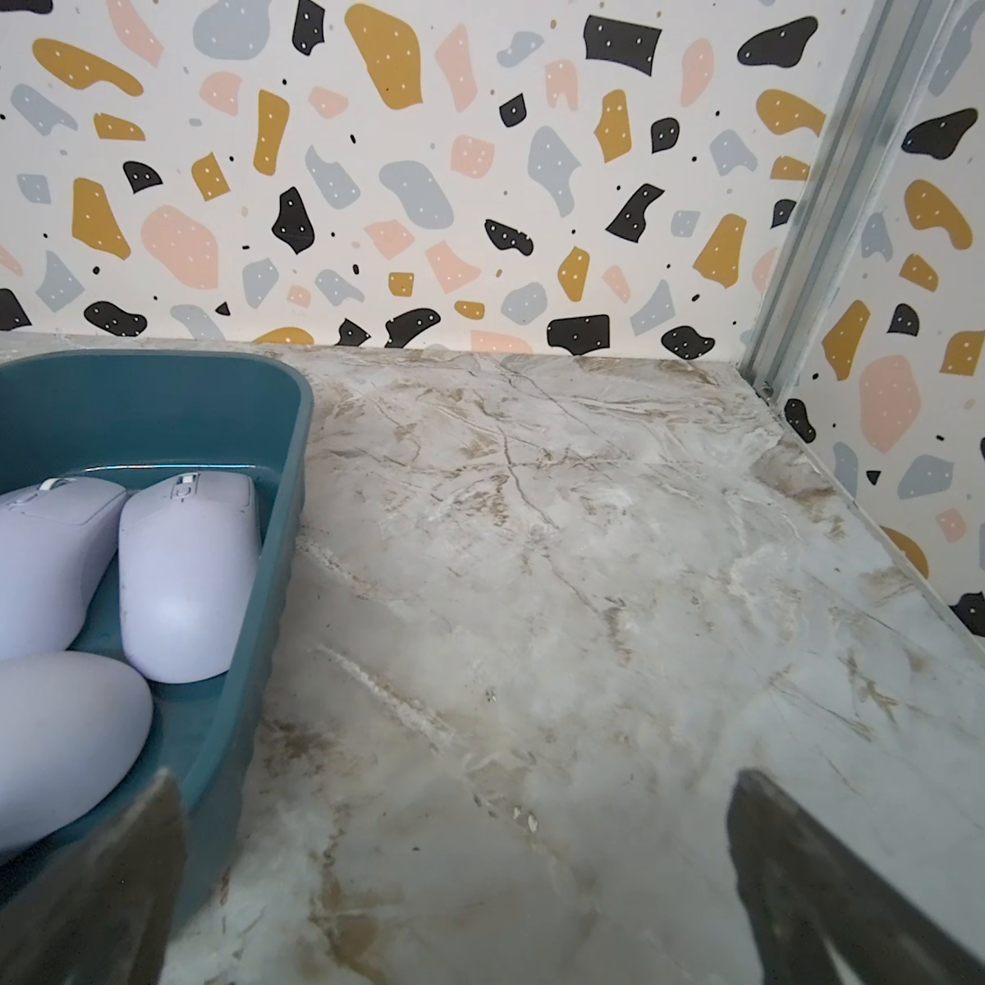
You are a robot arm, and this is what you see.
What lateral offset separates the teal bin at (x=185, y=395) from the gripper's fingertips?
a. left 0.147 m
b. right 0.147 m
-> a
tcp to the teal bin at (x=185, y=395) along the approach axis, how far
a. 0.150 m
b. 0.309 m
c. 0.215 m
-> c
